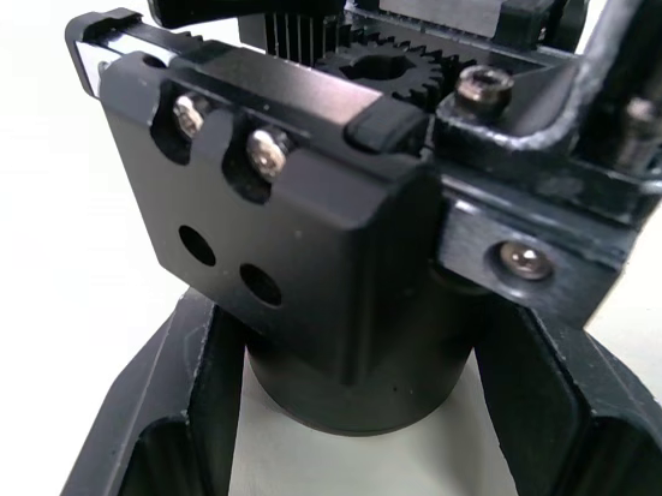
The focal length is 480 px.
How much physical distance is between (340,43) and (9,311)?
0.095 meters

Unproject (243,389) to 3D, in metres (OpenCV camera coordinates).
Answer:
(-0.017, 0.028, 0.092)

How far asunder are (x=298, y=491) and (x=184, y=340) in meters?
0.037

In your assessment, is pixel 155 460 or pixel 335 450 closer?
pixel 155 460

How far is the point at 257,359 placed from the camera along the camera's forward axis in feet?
0.269

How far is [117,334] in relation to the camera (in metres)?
0.100

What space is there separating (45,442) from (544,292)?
89mm

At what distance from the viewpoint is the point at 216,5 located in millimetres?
67

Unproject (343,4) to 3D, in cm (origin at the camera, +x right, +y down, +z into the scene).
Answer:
(0.2, -3.7, 7.1)

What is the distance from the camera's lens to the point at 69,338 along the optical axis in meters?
0.100

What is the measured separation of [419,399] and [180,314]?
4.1 cm

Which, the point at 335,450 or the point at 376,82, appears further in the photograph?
the point at 335,450

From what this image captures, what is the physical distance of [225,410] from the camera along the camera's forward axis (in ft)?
0.228

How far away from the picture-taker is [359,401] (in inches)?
2.89

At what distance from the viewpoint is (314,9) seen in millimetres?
71

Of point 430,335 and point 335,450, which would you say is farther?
point 335,450

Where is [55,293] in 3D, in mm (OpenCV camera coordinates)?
(-65, 11, 108)

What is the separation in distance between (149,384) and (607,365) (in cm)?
6.1

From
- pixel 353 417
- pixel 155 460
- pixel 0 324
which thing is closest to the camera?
pixel 155 460

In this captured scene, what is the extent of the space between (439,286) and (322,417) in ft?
0.125

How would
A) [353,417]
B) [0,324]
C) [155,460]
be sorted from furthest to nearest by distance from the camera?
[0,324], [353,417], [155,460]

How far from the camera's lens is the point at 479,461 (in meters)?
0.086

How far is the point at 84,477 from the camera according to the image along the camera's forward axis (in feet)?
0.170
